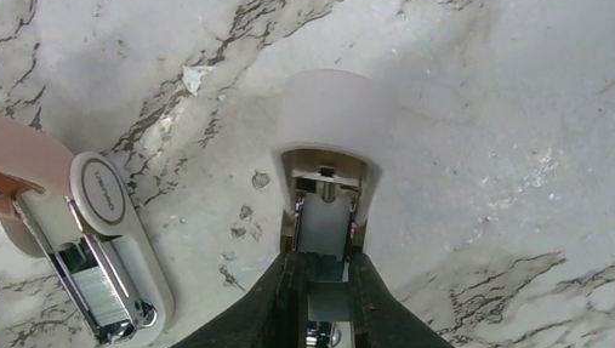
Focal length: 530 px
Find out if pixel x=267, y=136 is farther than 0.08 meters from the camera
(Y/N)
Y.

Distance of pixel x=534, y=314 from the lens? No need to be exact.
0.17 meters.

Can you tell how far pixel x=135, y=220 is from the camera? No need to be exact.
0.17 meters.

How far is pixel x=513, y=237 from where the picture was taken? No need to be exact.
0.17 meters.

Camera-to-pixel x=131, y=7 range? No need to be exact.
0.16 meters.

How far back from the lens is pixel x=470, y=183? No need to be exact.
0.16 meters.

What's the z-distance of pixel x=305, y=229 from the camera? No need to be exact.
0.15 meters.

